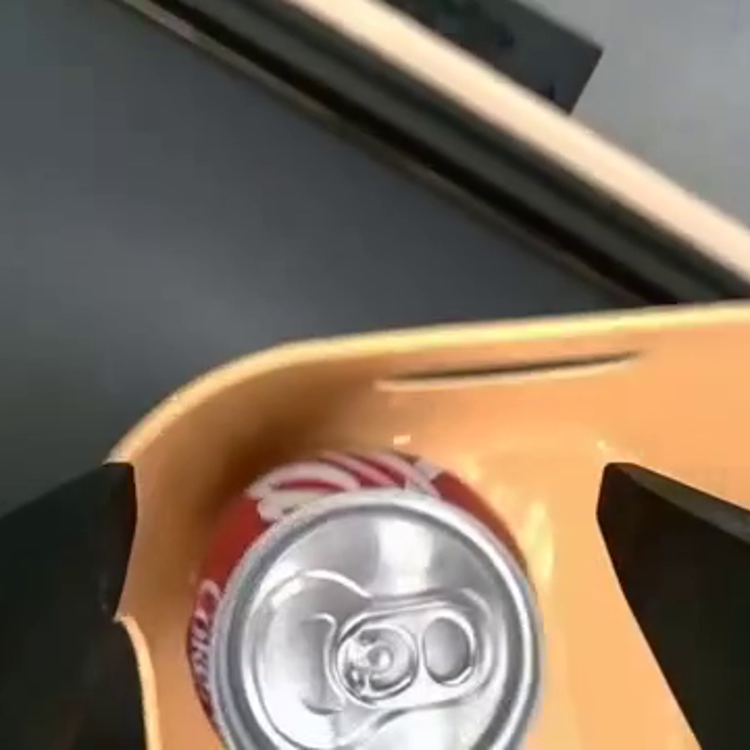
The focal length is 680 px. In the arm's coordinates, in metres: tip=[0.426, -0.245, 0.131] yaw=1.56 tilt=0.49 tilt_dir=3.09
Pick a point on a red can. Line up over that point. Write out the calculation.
Red can: at (361, 617)
Spot straight below the gripper: (326, 475)
Gap right in the image ≈ -0.001 m
Gap up in the image ≈ -0.021 m
Image right, in the arm's axes = (cos(yaw), sin(yaw)) = (cos(1.56), sin(1.56)) = (0.011, 1.000)
Image up, in the arm's axes = (-sin(yaw), cos(yaw)) = (-1.000, 0.011)
Move = gap right · image right + gap up · image up = -0.001 · (0.011, 1.000) + (-0.021) · (-1.000, 0.011) = (0.021, -0.001) m
Goal = tip + move = (0.426, -0.245) + (0.021, -0.001) = (0.447, -0.246) m
Length of the move = √(0.021² + (-0.001)²) = 0.021 m
Lined up to begin with (within 0.02 m)? 0.021 ≥ 0.02, so no
